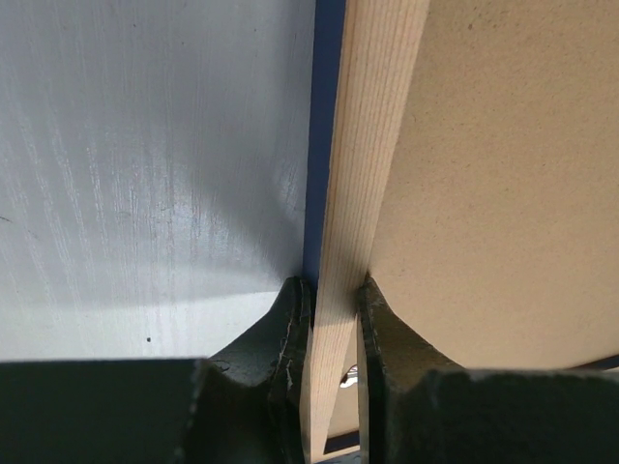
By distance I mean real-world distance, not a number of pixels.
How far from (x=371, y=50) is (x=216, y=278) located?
8.6 centimetres

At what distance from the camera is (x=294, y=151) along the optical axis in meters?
0.10

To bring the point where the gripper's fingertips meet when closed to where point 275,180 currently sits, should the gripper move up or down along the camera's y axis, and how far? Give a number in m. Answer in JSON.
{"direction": "up", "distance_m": 0.033}

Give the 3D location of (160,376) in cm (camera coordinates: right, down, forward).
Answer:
(-1.1, 1.1, 3.2)

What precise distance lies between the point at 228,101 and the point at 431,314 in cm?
13.4

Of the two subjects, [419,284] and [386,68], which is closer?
[386,68]

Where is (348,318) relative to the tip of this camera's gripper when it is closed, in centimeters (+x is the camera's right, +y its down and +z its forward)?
(0.5, 1.0, -0.6)

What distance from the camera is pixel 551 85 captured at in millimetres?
105

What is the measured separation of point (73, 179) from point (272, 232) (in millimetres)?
52

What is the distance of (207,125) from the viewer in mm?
93

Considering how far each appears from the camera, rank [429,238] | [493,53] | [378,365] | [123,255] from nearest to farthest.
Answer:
1. [378,365]
2. [493,53]
3. [123,255]
4. [429,238]

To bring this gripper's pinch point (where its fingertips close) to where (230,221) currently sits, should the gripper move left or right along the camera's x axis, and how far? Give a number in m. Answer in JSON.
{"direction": "left", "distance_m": 0.031}

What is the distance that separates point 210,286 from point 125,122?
6.3cm

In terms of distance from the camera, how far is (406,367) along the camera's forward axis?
7.0cm

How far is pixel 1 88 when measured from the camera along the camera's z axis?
7.9cm

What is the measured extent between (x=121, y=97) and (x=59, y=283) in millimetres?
61

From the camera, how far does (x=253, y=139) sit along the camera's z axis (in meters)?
0.10

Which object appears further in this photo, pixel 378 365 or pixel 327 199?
pixel 327 199

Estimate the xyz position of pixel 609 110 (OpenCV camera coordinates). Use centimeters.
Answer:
(9.0, -3.6, 11.7)

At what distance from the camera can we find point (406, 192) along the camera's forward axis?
123 mm

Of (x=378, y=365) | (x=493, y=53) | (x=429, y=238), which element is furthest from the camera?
(x=429, y=238)

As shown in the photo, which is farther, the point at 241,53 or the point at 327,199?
the point at 327,199

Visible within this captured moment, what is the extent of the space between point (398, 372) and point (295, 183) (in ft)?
0.20

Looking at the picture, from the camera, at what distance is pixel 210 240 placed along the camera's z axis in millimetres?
121

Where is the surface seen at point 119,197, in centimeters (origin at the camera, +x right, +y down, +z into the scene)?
(-4.6, -0.8, 10.3)

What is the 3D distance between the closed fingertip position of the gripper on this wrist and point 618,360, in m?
0.30

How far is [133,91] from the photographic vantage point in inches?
3.32
